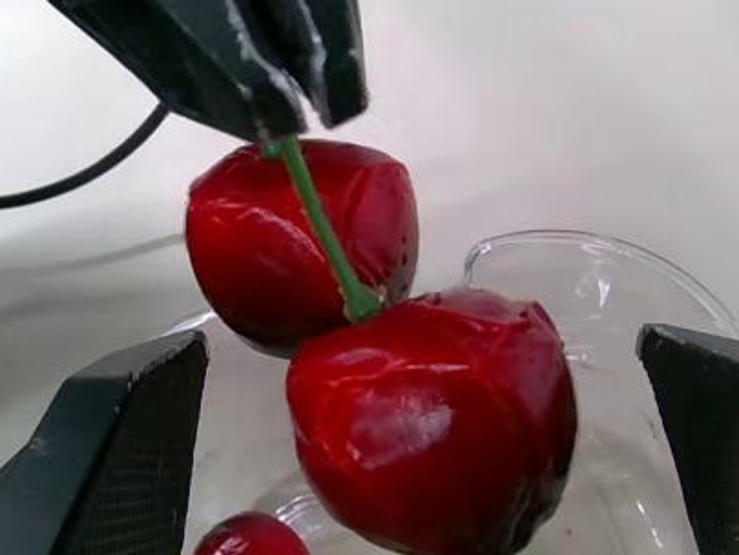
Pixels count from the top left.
the spot at (157, 552) camera distance - 76 mm
the spot at (156, 499) distance from viewpoint - 77 mm
the spot at (130, 261) observed depth - 294 mm
point-to-point distance the spot at (157, 552)–the spot at (526, 482) - 40 mm
range to the spot at (526, 482) - 71 mm
